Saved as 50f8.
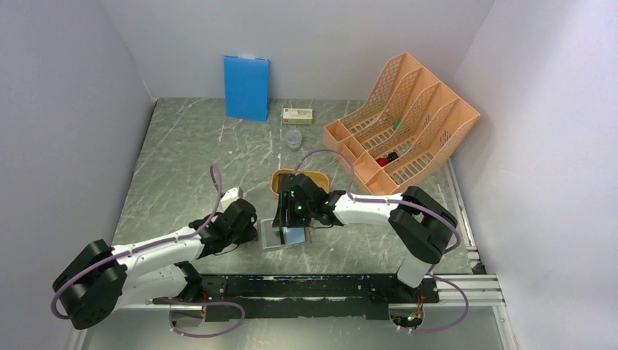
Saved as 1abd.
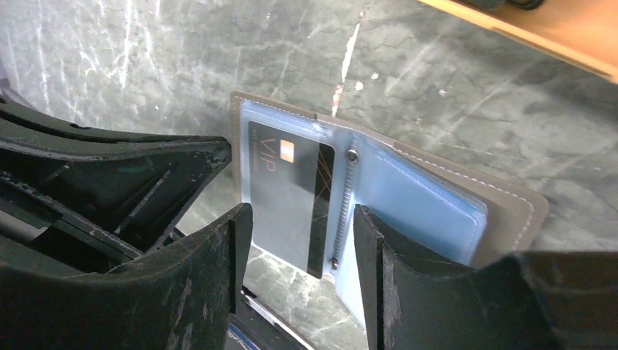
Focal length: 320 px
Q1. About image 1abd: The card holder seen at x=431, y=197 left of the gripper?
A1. No

